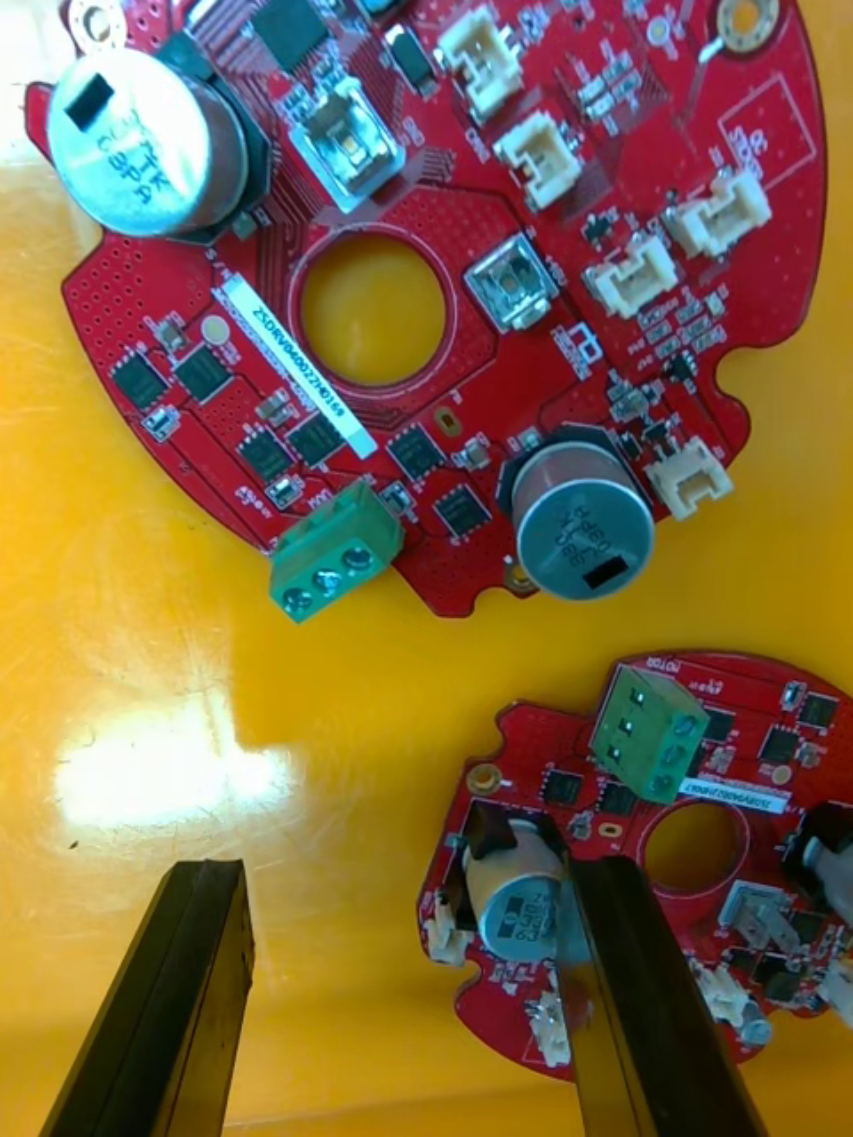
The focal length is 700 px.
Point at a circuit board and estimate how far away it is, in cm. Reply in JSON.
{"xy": [629, 119], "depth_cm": 7.6}
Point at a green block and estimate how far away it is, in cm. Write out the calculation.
Position in the image: (350, 539)
Opposite edges: (273, 595), (388, 512)
Apparent size = sqrt((388 - 273)^2 + (595 - 512)^2) = 142 px
True size ≈ 1.9 cm
Distance = focal length * true size / apparent size = 700 * 1.9 / 142 = 9.4 cm
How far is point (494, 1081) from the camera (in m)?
0.156
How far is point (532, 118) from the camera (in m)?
0.070
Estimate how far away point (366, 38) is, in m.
0.074
